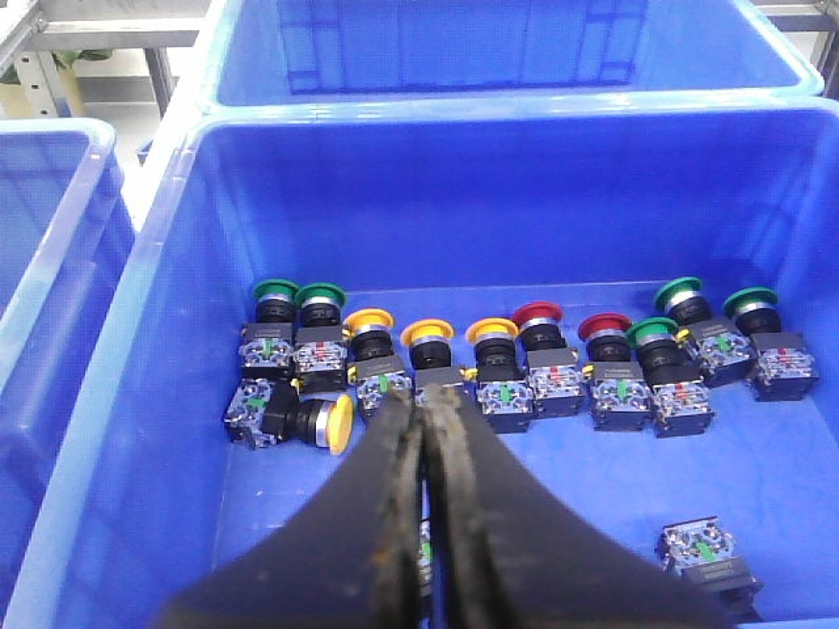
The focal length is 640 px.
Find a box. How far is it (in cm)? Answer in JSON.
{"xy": [286, 51], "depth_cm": 65.9}
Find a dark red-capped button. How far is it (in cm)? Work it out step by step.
Position in the image: (607, 320)
Endpoints: (578, 331), (627, 318)
Apparent size = √((627 - 578)² + (331 - 318)²) = 51 px
True size ≈ 3.4 cm
Distance from the camera = focal length · true size / apparent size = 640 · 3.4 / 51 = 42.7 cm
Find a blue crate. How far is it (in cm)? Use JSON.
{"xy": [66, 226], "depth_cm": 33.9}
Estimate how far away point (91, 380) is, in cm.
26.8
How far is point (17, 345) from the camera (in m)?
0.28
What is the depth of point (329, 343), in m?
0.44
